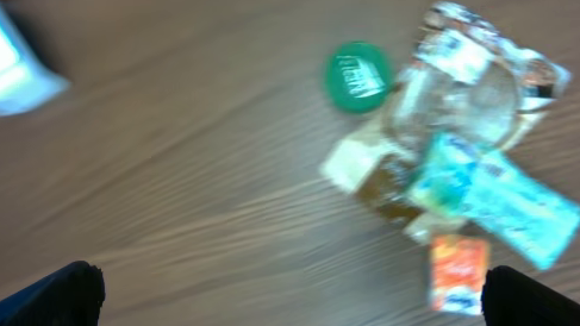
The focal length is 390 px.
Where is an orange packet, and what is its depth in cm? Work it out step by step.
Position in the image: (459, 251)
Edges: (451, 312), (462, 235)
Size in pixels = √((462 - 451)² + (312 - 235)²) = 78 px
Real size ≈ 7.7 cm
Depth = focal length × real size / size in pixels = 390 × 7.7 / 78 = 38.5 cm
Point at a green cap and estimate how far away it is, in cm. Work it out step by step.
Position in the image: (357, 74)
Edges: (358, 42), (358, 112)
Size in pixels = 112 - 42 = 70 px
Real size ≈ 6.4 cm
Depth = focal length × real size / size in pixels = 390 × 6.4 / 70 = 35.7 cm
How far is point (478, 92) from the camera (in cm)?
38.6
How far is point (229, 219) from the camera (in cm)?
45.6
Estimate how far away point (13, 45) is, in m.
0.45
